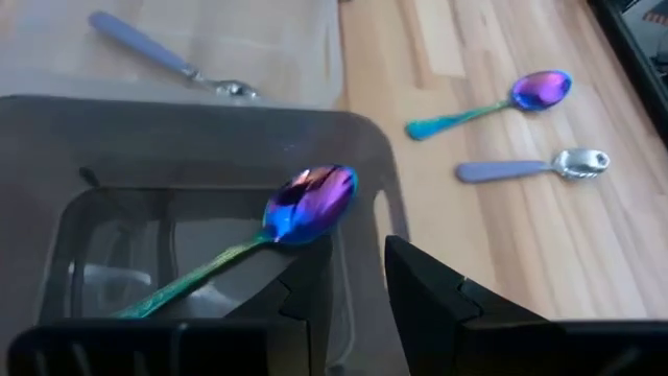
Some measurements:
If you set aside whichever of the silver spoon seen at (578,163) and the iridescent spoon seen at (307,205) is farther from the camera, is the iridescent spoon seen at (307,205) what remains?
yes
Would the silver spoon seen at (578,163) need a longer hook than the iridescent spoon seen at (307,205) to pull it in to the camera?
yes
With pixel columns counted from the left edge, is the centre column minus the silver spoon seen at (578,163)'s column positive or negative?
negative
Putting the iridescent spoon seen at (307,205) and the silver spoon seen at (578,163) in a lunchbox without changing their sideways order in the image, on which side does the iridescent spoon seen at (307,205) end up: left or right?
left
